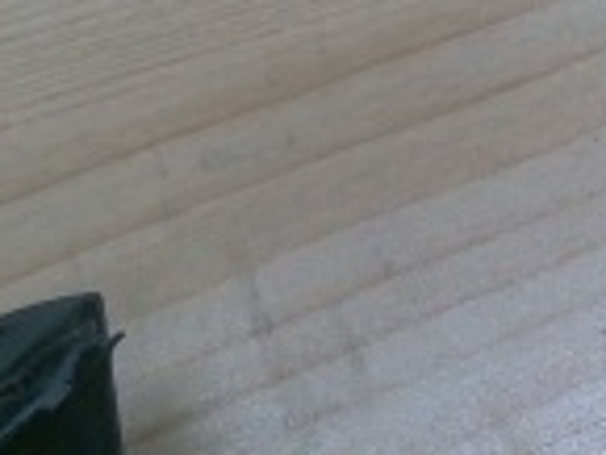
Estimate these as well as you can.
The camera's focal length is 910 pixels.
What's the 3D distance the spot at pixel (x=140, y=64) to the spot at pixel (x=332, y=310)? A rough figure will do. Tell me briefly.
Roughly 5 cm.
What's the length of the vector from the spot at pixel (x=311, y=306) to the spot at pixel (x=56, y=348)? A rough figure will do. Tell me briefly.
4 cm or so.
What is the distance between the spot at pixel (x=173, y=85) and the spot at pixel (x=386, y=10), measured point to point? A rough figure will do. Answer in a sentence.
They're about 3 cm apart.
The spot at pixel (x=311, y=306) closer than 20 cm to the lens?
yes
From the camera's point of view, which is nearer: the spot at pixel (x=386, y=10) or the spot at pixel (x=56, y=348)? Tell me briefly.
Should be the spot at pixel (x=56, y=348).
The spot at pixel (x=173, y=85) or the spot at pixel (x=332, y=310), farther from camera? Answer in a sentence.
My answer is the spot at pixel (x=173, y=85).
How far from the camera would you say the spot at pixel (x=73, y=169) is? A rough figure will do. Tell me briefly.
13 cm, roughly.
